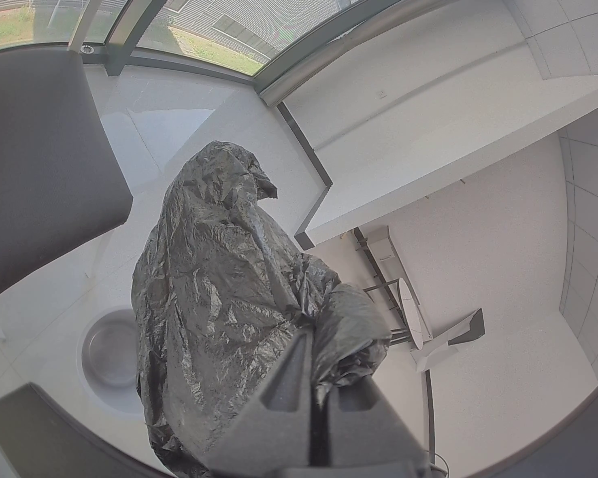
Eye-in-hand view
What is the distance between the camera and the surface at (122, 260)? Roughly 54.4 cm
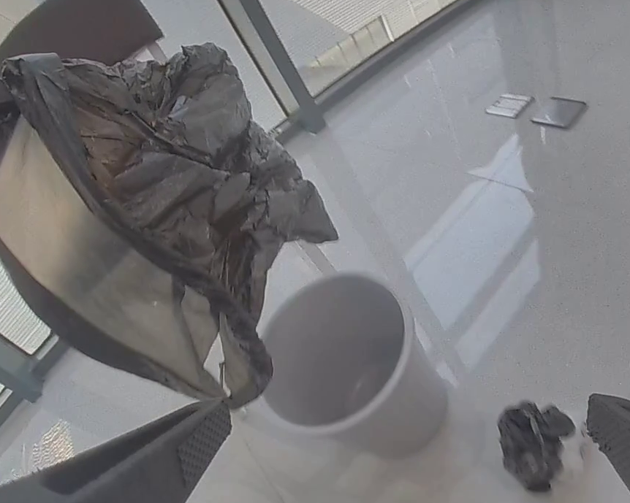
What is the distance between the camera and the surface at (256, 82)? Roughly 140.8 cm
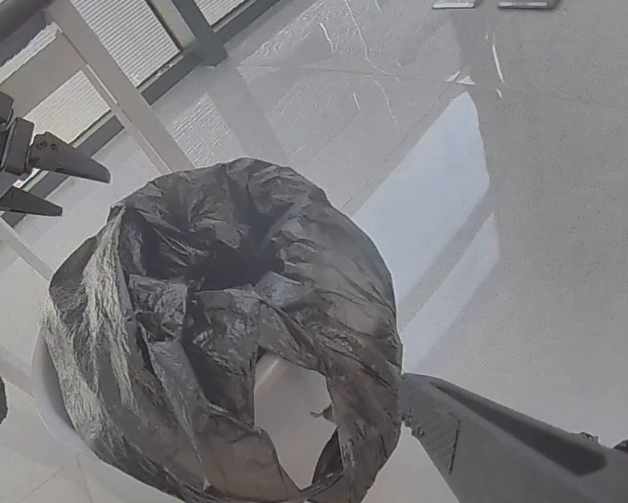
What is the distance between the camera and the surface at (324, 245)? Roughly 22.2 cm
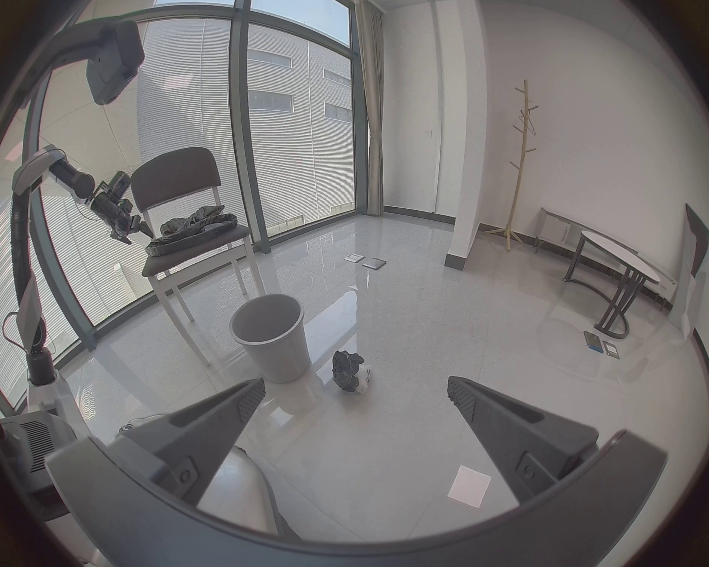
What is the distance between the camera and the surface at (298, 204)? Roughly 179.2 cm
